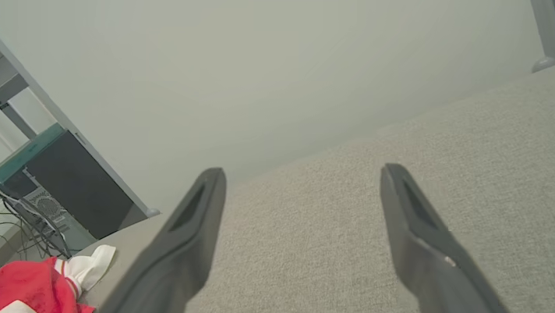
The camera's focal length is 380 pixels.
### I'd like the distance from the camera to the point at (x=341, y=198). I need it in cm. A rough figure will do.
Around 36 cm

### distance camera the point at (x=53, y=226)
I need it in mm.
Around 1548 mm

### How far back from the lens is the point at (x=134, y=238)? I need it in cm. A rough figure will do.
Around 57 cm

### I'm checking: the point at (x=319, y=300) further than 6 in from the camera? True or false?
True

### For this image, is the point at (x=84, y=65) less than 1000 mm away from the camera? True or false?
True

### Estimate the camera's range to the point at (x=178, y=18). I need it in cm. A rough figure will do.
Around 72 cm

